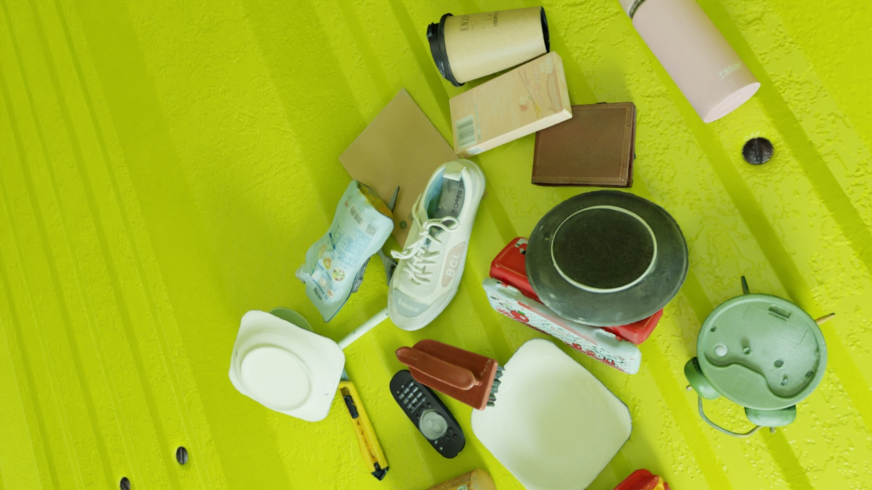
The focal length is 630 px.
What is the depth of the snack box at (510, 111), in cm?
79.1
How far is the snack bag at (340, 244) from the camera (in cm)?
90.0
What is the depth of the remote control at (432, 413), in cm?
84.4
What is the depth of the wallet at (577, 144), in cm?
75.7
